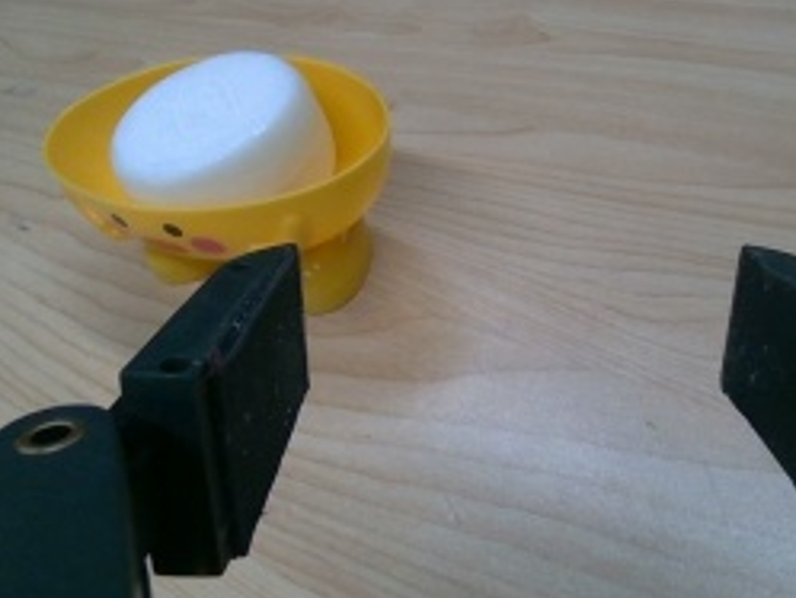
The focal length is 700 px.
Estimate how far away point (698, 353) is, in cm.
19.4
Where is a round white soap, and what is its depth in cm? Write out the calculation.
Pixel: (222, 142)
Edge pixels: (117, 168), (314, 103)
Apparent span = √((314 − 117)² + (168 − 103)²) = 207 px
Actual span ≈ 6.0 cm
Distance from the camera = focal length × actual span ÷ apparent span = 700 × 6.0 ÷ 207 = 20.3 cm
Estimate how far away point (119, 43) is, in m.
0.40
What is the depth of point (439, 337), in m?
0.21
